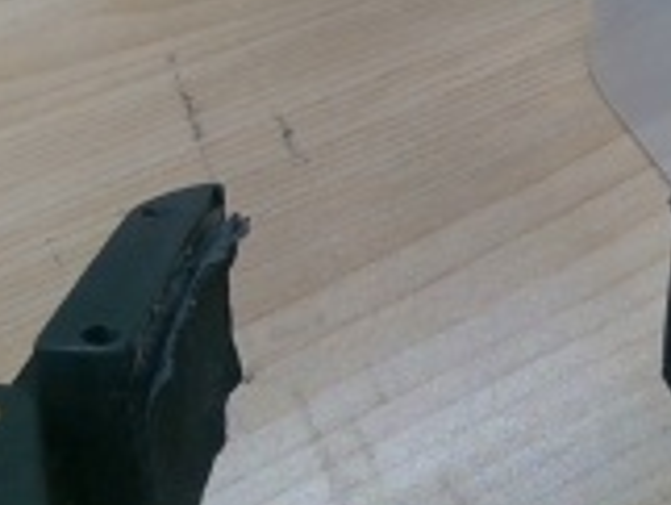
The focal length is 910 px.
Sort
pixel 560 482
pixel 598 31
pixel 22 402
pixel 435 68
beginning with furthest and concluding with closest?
pixel 435 68, pixel 598 31, pixel 560 482, pixel 22 402

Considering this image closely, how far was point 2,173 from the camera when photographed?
0.779ft

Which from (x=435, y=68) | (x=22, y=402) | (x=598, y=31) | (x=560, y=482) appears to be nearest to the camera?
(x=22, y=402)

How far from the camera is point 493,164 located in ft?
0.70

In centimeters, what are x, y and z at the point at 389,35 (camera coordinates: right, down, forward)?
(1.4, -5.7, 23.5)

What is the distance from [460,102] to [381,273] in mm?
49

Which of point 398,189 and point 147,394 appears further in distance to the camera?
point 398,189

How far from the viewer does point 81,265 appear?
22.3cm

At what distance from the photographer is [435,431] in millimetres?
192

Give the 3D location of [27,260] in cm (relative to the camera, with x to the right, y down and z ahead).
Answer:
(-7.6, 0.2, 22.6)

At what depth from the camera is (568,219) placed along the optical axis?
206mm

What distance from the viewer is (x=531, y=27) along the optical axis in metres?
0.23

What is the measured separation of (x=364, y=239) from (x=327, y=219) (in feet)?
0.04

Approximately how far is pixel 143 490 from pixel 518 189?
153 millimetres

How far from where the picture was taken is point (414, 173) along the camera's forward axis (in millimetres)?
218

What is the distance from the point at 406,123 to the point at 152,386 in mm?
158

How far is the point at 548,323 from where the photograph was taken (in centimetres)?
19.8

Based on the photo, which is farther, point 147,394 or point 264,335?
point 264,335

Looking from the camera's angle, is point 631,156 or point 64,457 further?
point 631,156

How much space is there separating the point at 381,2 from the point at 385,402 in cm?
10.9

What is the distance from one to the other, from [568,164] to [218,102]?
91 mm

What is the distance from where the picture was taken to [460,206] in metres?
0.21

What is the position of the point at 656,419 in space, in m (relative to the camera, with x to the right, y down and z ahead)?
(0.066, 0.034, 0.186)
